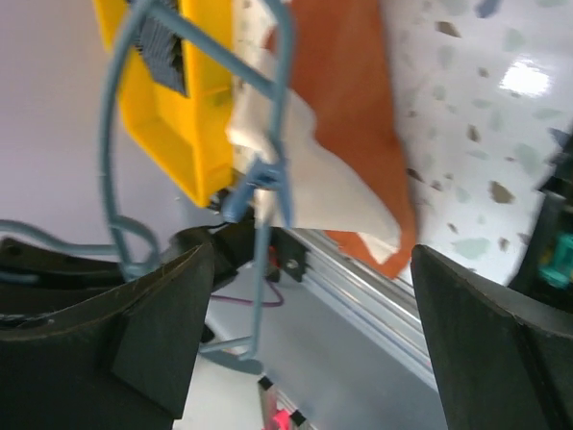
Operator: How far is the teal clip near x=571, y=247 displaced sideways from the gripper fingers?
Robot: 16 centimetres right
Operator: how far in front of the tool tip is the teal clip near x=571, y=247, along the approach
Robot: 5 centimetres
